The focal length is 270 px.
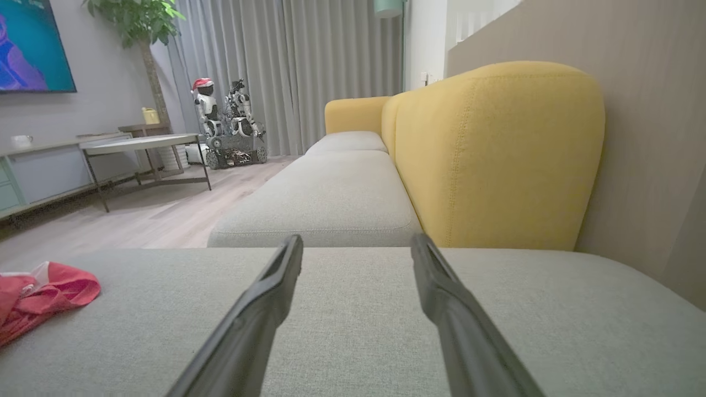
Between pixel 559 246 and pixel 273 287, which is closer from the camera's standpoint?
pixel 273 287

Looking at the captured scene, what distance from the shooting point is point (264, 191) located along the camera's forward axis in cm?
88.5

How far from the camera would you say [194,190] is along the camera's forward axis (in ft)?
7.613

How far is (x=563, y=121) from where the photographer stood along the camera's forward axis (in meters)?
0.479

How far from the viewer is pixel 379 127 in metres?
2.716

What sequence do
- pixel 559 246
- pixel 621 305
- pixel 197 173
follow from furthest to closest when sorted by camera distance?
pixel 197 173, pixel 559 246, pixel 621 305

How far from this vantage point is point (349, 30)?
3.207 m

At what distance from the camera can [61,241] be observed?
1476 millimetres

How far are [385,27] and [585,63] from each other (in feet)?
10.691

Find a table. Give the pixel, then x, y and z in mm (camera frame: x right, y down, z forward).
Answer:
[143, 146], at (-1422, -500, 1811)

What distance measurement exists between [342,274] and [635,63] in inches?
24.65

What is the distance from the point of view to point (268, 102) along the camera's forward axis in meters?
3.543

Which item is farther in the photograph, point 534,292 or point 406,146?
point 406,146

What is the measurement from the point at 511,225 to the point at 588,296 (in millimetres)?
246

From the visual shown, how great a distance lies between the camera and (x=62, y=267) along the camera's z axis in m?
0.393

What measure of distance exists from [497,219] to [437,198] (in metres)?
0.131

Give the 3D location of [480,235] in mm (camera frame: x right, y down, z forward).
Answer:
(269, 31, 576)

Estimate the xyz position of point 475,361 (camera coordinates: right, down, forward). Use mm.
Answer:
(28, 32, 61)
